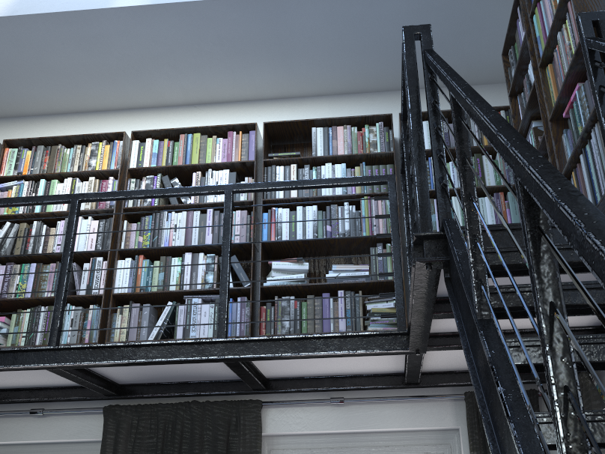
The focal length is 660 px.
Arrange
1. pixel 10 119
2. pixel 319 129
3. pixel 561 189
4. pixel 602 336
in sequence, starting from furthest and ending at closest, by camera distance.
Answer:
pixel 10 119, pixel 319 129, pixel 602 336, pixel 561 189

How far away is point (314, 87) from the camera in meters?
4.69

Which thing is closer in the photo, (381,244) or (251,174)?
(381,244)

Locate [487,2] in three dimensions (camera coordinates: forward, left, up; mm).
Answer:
(3902, -1110, 1343)

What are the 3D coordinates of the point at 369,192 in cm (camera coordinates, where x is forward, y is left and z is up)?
(410, -42, 21)

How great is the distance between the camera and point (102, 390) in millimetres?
3865

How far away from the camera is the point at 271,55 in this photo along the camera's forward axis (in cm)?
436

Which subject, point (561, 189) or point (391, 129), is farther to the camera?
point (391, 129)

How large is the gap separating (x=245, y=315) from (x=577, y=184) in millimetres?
2073

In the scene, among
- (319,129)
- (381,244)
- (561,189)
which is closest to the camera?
(561,189)

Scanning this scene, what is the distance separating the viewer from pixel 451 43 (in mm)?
4243

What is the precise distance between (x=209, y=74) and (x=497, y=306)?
11.2ft

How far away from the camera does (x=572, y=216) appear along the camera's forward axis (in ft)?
2.15

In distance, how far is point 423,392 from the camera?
3859mm

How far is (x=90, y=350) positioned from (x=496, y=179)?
2523mm

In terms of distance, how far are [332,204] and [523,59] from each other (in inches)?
56.2

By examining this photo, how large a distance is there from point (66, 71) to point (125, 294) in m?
1.63

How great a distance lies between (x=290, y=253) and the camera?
422 centimetres

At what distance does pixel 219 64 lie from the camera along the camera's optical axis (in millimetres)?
4461

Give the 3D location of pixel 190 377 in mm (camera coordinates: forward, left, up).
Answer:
(3876, 643, -864)

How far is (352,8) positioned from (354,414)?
7.89 feet

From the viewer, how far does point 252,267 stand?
4005mm

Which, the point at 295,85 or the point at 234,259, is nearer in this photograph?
the point at 234,259
